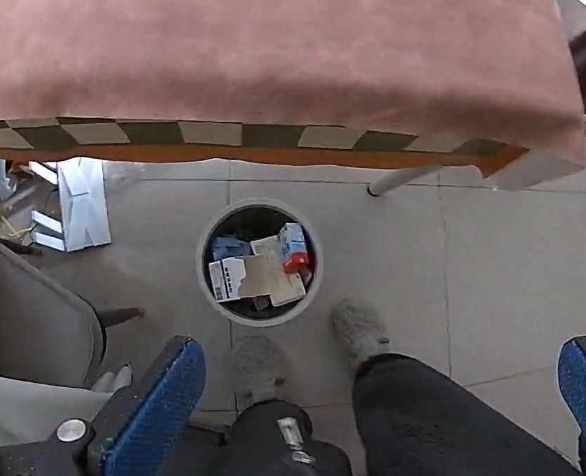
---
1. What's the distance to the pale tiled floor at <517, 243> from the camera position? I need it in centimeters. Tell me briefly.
About 113.1 centimetres from the camera.
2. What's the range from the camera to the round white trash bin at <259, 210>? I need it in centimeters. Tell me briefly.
It's roughly 82.1 centimetres from the lens.
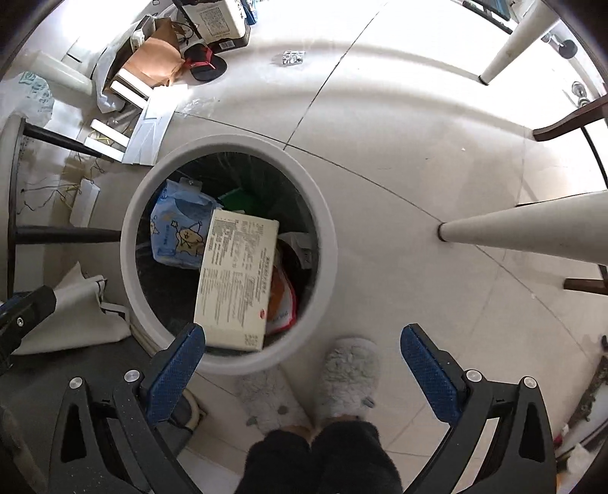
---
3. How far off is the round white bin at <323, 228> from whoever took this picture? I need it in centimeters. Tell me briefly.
It's roughly 19.5 centimetres from the lens.
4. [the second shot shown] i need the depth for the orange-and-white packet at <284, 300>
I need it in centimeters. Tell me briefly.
Its depth is about 23.4 centimetres.
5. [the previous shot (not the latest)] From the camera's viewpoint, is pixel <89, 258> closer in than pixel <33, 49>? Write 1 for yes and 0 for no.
0
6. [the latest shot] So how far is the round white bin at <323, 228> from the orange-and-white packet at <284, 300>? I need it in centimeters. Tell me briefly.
About 8.6 centimetres, straight-line.
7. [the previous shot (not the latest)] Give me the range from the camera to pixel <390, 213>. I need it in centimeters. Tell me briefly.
It's about 109.6 centimetres away.
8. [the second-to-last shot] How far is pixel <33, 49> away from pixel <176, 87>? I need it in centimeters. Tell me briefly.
Around 17.3 centimetres.
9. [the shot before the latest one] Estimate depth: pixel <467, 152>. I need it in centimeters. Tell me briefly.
That's 53.7 centimetres.
